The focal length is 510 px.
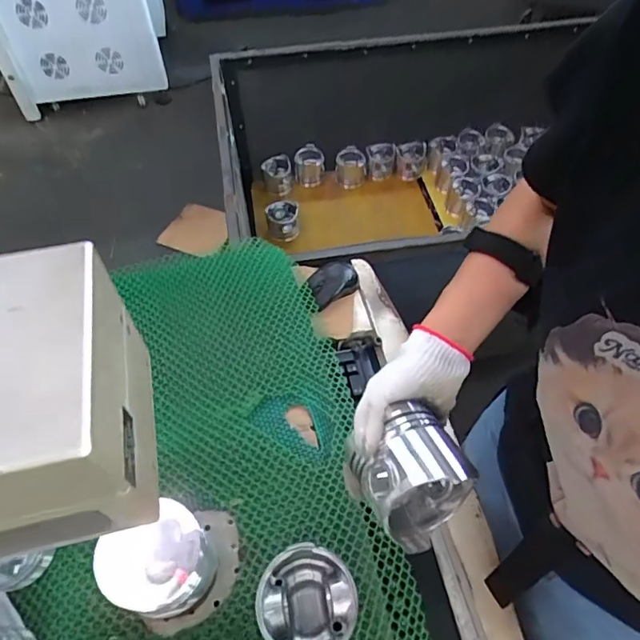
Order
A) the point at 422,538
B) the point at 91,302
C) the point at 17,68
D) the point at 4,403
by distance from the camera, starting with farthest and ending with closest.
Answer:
1. the point at 17,68
2. the point at 422,538
3. the point at 91,302
4. the point at 4,403

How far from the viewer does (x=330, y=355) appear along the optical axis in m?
0.707

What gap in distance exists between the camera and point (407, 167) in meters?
1.500

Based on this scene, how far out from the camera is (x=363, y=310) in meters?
0.812

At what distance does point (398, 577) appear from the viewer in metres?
0.538

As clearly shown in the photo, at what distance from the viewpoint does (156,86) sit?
7.457 ft

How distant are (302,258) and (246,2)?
2.068m

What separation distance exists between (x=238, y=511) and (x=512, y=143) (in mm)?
1374

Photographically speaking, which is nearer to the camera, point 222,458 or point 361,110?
point 222,458

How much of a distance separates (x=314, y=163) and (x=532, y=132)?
67.3 cm

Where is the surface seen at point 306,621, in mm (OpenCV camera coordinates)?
(-14, 299, 511)

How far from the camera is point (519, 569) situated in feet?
1.599

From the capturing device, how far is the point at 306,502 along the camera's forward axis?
22.60 inches

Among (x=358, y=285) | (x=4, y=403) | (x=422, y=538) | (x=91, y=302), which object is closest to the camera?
(x=4, y=403)

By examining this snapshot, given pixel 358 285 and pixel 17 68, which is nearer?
pixel 358 285

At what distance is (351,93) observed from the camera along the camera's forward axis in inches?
52.87

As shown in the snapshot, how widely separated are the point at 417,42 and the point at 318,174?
0.431 m

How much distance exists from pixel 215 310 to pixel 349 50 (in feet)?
2.958

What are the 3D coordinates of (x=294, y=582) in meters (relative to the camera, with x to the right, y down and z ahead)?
(-0.025, 0.257, 0.505)

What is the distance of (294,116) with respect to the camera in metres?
1.430

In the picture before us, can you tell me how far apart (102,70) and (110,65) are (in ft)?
0.134

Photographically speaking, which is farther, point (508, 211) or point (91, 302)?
point (508, 211)

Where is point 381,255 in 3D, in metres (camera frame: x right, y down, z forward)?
(0.107, -0.113, 0.901)
